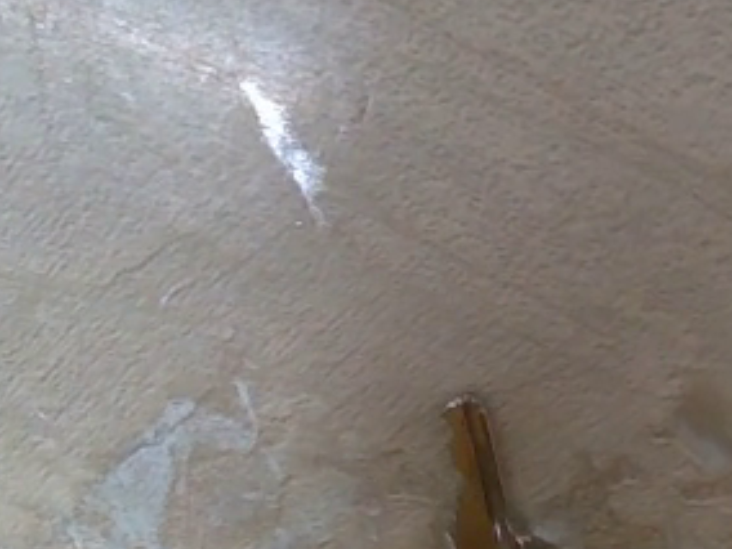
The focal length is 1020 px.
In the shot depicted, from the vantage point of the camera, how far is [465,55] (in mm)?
67

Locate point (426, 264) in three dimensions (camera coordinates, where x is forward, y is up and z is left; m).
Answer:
(0.076, 0.001, -0.005)

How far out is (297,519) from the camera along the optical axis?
0.092 metres

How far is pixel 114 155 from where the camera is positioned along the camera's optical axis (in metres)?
0.077

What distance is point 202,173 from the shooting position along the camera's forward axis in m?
0.076

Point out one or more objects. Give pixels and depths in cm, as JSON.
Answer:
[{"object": "key", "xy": [475, 501], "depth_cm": 8.6}]

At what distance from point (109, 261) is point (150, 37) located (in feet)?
0.063

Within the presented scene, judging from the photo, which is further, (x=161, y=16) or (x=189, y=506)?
(x=189, y=506)

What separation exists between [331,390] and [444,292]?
14 millimetres

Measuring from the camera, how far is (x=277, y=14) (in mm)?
69

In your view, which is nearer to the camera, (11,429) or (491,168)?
(491,168)

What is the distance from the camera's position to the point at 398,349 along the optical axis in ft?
0.264

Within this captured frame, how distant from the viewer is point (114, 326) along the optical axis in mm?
86

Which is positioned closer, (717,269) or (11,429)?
(717,269)

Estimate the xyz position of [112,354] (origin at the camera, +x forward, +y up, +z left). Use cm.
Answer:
(8.7, -0.7, 2.0)

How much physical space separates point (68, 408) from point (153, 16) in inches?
1.45

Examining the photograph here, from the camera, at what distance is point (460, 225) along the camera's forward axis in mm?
74
